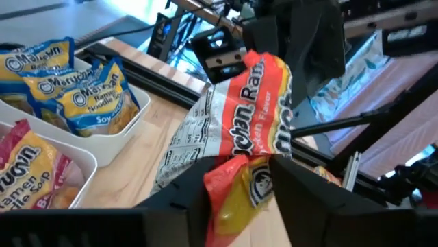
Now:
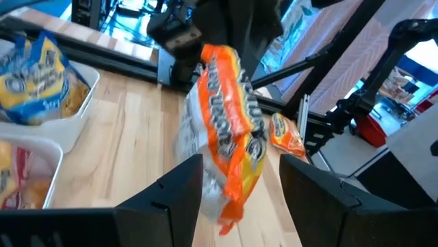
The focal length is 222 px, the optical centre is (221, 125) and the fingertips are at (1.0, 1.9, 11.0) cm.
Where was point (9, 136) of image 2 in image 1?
[58, 143]
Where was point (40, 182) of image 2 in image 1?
[72, 189]
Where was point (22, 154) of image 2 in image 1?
[64, 160]
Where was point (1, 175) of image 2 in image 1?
[40, 177]
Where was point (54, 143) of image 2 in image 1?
[93, 155]
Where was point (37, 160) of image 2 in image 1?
[74, 168]
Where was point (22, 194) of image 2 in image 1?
[53, 198]
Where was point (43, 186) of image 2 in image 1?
[73, 194]
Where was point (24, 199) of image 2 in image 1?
[53, 203]
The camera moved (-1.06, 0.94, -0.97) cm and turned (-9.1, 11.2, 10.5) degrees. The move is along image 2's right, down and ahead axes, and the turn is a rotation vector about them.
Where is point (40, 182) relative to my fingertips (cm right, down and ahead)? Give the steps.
Match in image 1: (72, 189)
Lens distortion: small
With the camera's turn undone = (72, 189) rotated by (9.1, -11.2, -10.5) degrees = (22, 192)
Shift in x = 22 − 40 = -18 px
Pixels from centre = 22 − 221 = -199 px
Depth = (focal length × move right − pixels from centre × move ahead) ÷ shift = (222 × (-1.06) − (-199) × (-0.97)) ÷ (-18) = (-235.32 − 193.03) ÷ (-18) = -428.35 ÷ (-18) = 23.8 cm
Right of the camera ≈ -19.6 cm
Down from the camera ≈ 6.1 cm
From the fingertips = (right, down, depth) − fingertips = (-19.6, 6.1, 23.8) − (1.0, 1.9, 11.0) = (-20.6, 4.2, 12.8) cm
Between the fingers? no
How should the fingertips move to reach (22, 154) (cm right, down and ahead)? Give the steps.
Match in image 1: (64, 160)
Lens distortion: small
With the camera's turn undone = (64, 160) rotated by (9.1, -11.2, -10.5) degrees = (1, 164)
Shift in x = 1 − 22 = -21 px
Pixels from centre = 1 − 221 = -220 px
Depth = (focal length × move right − pixels from centre × move ahead) ÷ shift = (222 × (-1.06) − (-220) × (-0.97)) ÷ (-21) = (-235.32 − 213.4) ÷ (-21) = -448.72 ÷ (-21) = 21.4 cm
Right of the camera ≈ -19.4 cm
Down from the camera ≈ 2.8 cm
From the fingertips = (right, down, depth) − fingertips = (-19.4, 2.8, 21.4) − (1.0, 1.9, 11.0) = (-20.4, 0.9, 10.4) cm
Between the fingers? no
